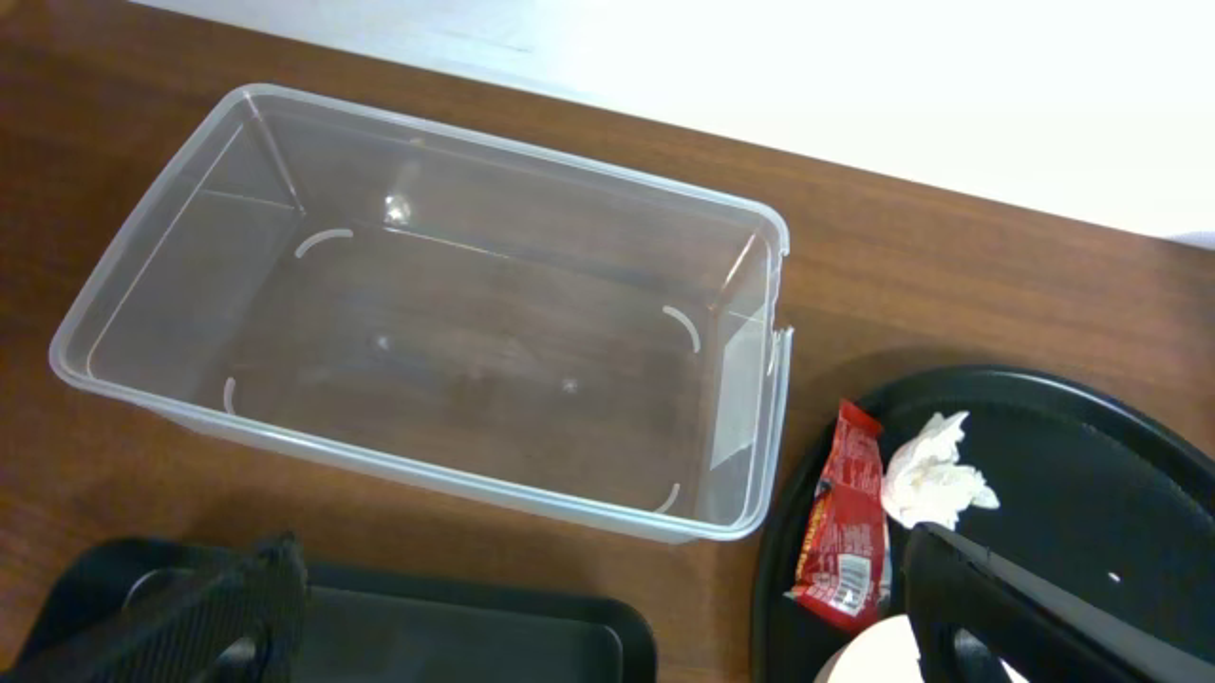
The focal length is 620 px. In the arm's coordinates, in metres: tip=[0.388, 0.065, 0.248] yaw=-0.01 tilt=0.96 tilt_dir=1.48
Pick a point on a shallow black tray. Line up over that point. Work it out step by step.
Shallow black tray: pixel (1103, 520)
Going straight down, the gripper lands at: (549, 640)
Offset right in the image ≈ 0.348 m
Offset up in the image ≈ 0.071 m
Image right, in the arm's axes = (cos(yaw), sin(yaw)) = (cos(-0.01), sin(-0.01)) = (1.000, -0.010)
Image up, in the arm's axes = (-sin(yaw), cos(yaw)) = (0.010, 1.000)
Move = offset right × image right + offset up × image up = 0.348 × (1.000, -0.010) + 0.071 × (0.010, 1.000) = (0.349, 0.068) m
New position = tip + move = (0.388, 0.065) + (0.349, 0.068) = (0.737, 0.133) m
Length of the move = √(0.349² + 0.068²) = 0.356 m
Lined up before moving (within 0.02 m)? 0.356 ≥ 0.02, so no
